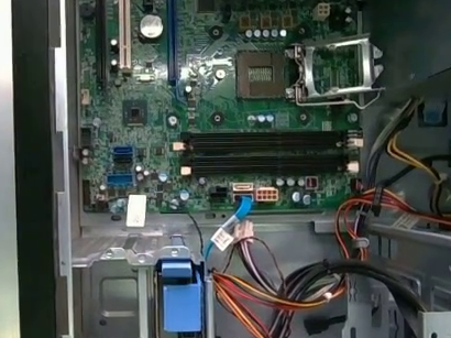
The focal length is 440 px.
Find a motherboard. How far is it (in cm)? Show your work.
Pixel: (196, 120)
Endpoints: (79, 73), (359, 70)
Size in pixels = sqrt((359 - 79)^2 + (73 - 70)^2) = 280 px
Actual size: about 24.1 cm
Depth = focal length * actual size / size in pixels = 440 * 24.1 / 280 = 37.9 cm
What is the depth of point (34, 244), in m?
0.224
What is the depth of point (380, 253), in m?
0.349
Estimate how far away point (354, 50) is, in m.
0.371
